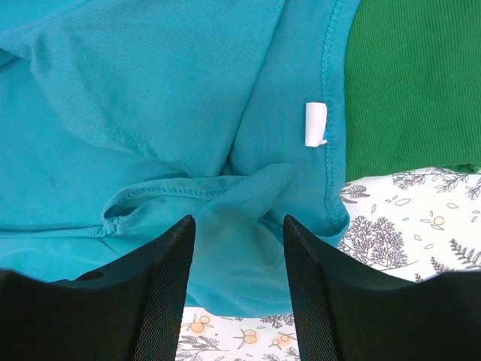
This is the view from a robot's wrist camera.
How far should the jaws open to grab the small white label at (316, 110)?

0.01 m

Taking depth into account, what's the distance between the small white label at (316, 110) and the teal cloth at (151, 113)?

0.10 m

